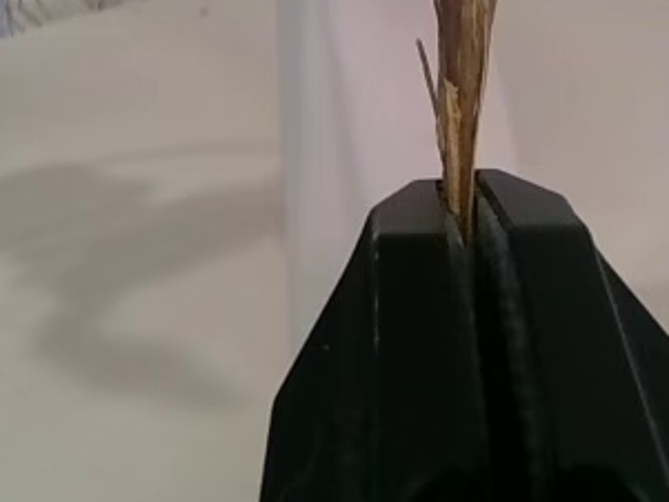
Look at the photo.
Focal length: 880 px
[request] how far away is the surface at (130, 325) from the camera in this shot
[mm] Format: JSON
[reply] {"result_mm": 334}
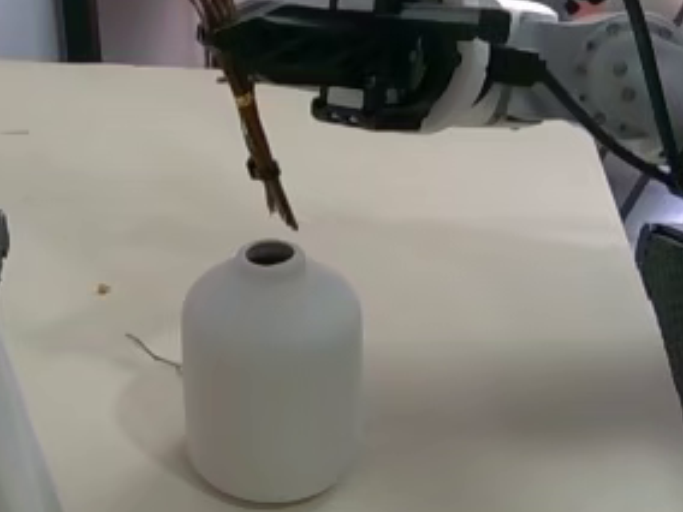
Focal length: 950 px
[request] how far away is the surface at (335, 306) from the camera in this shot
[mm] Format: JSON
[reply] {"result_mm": 358}
